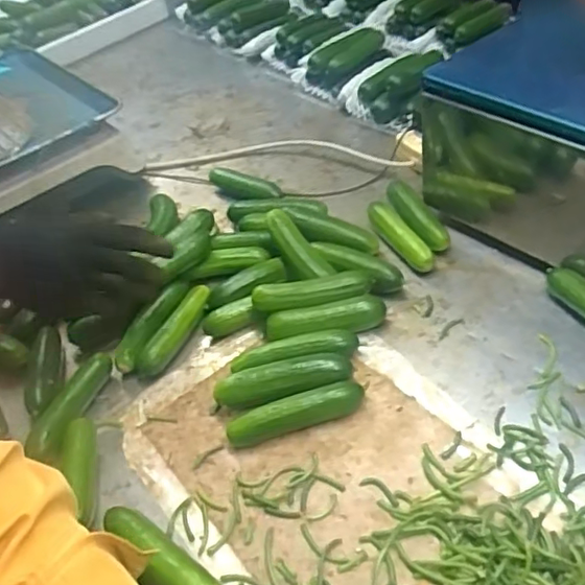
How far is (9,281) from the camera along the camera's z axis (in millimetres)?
554

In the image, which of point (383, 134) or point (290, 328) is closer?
point (290, 328)

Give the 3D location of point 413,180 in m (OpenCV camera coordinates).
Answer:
(0.155, -0.142, 0.780)

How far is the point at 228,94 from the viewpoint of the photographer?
3.404ft

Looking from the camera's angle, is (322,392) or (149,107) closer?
(322,392)

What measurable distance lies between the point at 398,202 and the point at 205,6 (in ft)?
2.730

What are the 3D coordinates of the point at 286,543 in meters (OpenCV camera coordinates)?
(-0.004, 0.192, 0.461)

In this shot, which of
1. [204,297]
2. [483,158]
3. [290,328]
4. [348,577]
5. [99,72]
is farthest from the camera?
[99,72]

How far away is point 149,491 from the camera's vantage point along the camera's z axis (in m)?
0.519

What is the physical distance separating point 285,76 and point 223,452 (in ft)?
2.360

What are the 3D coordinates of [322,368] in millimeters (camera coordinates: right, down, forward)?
(28, 68, 548)

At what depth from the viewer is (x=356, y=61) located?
0.923 m

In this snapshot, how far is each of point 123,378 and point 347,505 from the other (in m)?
0.265

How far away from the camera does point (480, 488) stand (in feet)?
1.526

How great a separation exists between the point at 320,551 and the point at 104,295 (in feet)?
0.983

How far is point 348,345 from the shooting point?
0.575 m

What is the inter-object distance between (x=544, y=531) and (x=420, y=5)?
86.5cm

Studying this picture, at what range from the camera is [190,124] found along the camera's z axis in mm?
980

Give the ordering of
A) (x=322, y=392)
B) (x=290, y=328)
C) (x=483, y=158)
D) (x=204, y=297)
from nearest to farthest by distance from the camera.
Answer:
(x=322, y=392)
(x=290, y=328)
(x=204, y=297)
(x=483, y=158)

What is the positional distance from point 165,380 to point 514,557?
35.1 centimetres

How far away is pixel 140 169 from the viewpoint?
2.866 feet

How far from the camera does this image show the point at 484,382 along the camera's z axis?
0.541m

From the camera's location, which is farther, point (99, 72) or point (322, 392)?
point (99, 72)
